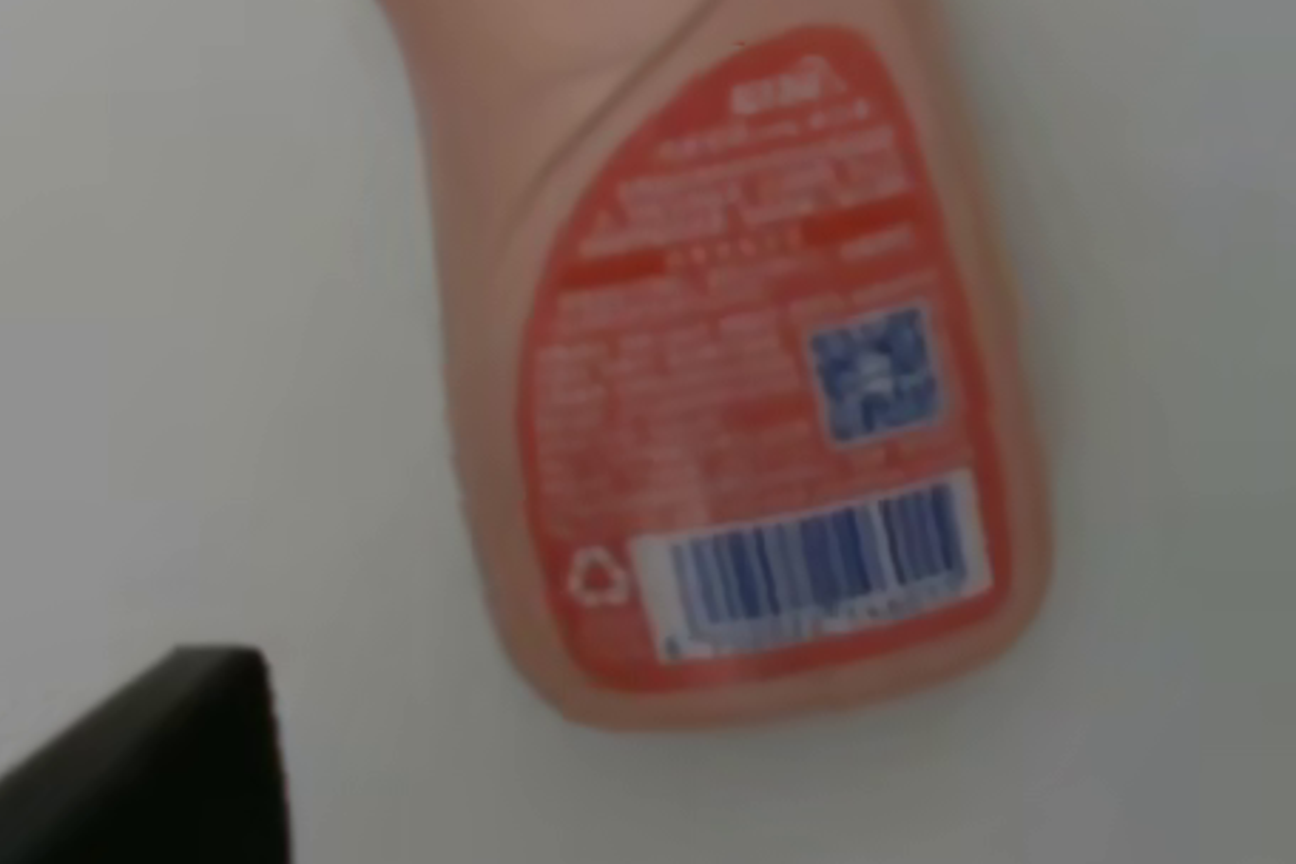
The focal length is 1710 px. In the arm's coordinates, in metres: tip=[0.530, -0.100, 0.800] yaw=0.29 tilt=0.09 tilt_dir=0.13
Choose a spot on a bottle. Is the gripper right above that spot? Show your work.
Bottle: at (709, 245)
Going straight down, the gripper lands at: (844, 469)
Offset right in the image ≈ -0.012 m
Offset up in the image ≈ 0.020 m
Image right, in the arm's axes = (cos(yaw), sin(yaw)) = (cos(0.29), sin(0.29)) = (0.958, 0.286)
Image up, in the arm's axes = (-sin(yaw), cos(yaw)) = (-0.286, 0.958)
Move = offset right * image right + offset up * image up = -0.012 * (0.958, 0.286) + 0.020 * (-0.286, 0.958) = (-0.017, 0.016) m
Goal = tip + move = (0.530, -0.100) + (-0.017, 0.016) = (0.513, -0.084) m
Length of the move = sqrt((-0.017)^2 + 0.016^2) = 0.023 m
Lined up (within 0.02 m)? 0.023 >= 0.02, so no
